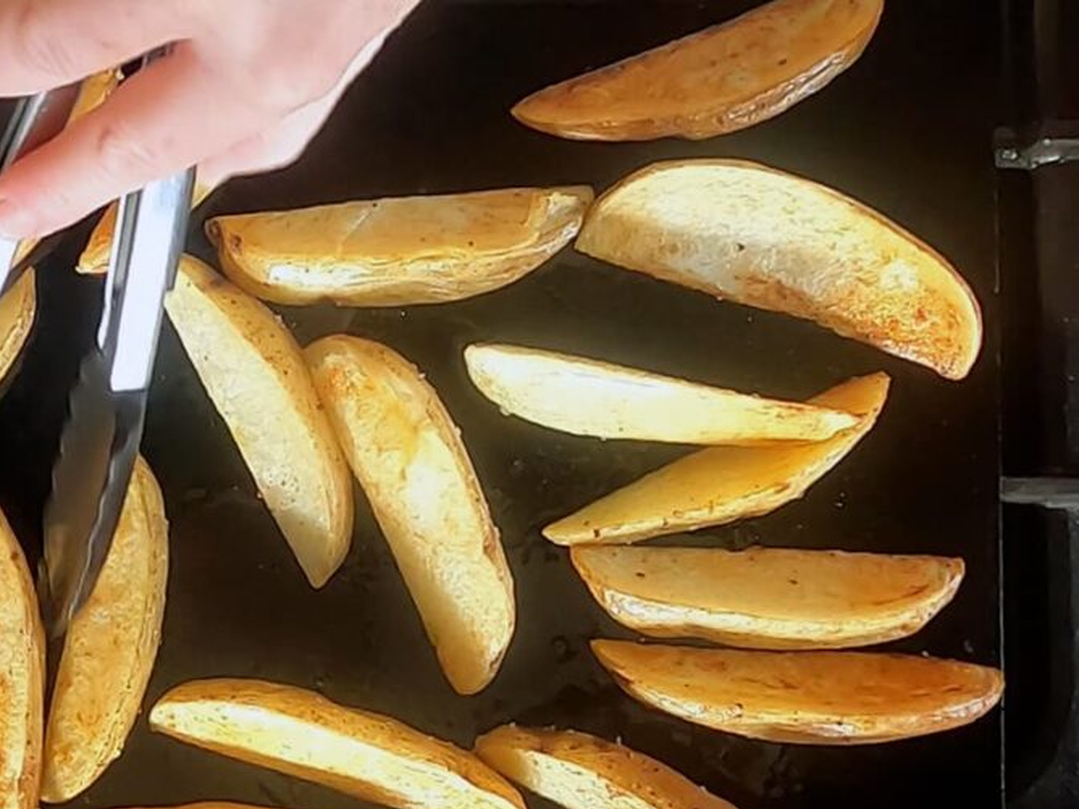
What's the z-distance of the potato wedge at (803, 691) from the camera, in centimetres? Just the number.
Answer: 54.1
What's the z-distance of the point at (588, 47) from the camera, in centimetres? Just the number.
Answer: 56.1
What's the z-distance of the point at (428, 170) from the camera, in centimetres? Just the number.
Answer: 56.2
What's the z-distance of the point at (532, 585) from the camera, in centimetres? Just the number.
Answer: 56.3
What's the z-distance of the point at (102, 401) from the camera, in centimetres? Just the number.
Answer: 51.6
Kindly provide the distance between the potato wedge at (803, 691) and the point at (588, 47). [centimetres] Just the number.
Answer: 16.0
